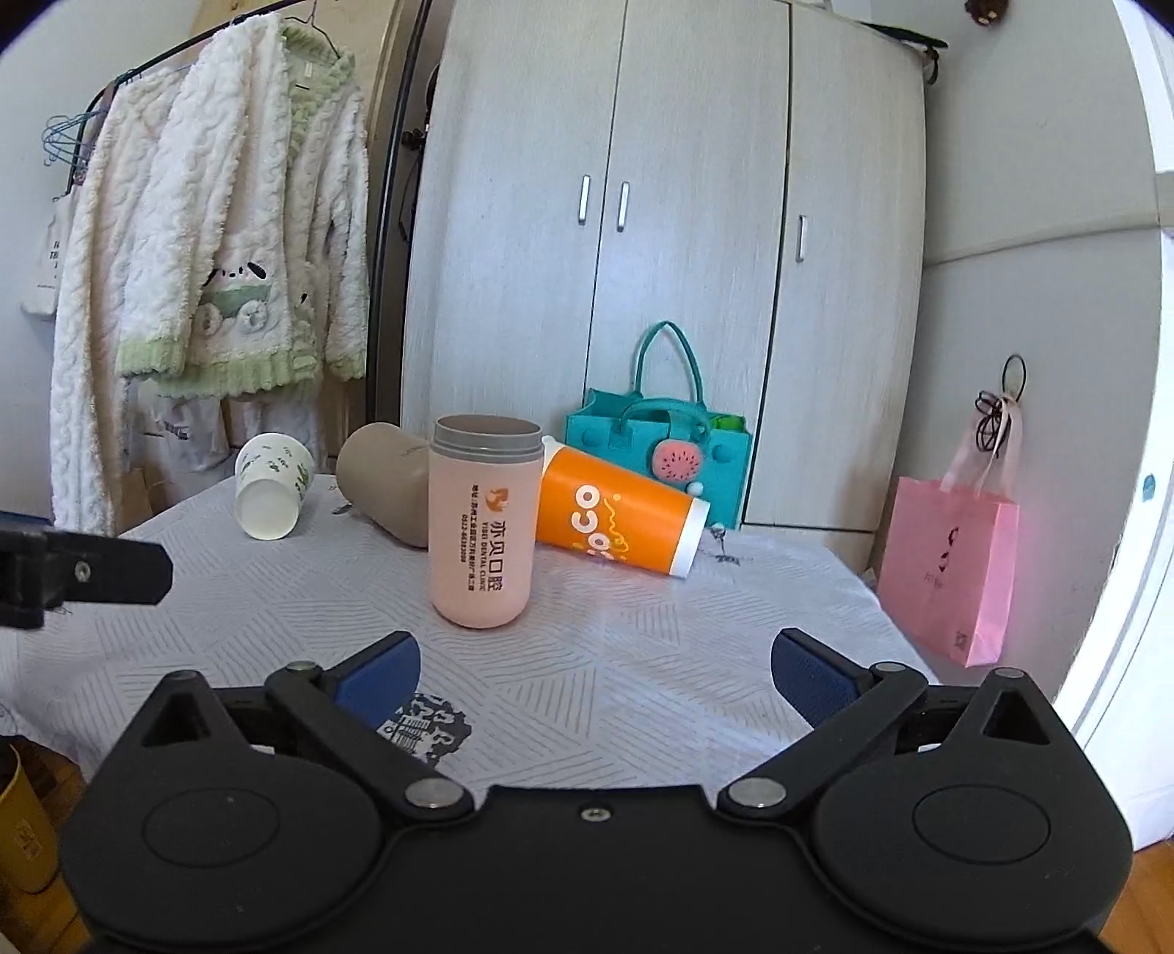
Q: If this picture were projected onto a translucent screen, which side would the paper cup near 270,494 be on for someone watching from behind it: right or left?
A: Right
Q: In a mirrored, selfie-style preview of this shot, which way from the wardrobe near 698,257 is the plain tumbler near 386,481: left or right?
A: Right
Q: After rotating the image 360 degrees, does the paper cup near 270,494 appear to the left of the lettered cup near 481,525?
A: Yes
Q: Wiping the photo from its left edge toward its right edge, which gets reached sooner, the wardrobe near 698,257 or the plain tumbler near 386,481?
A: The plain tumbler
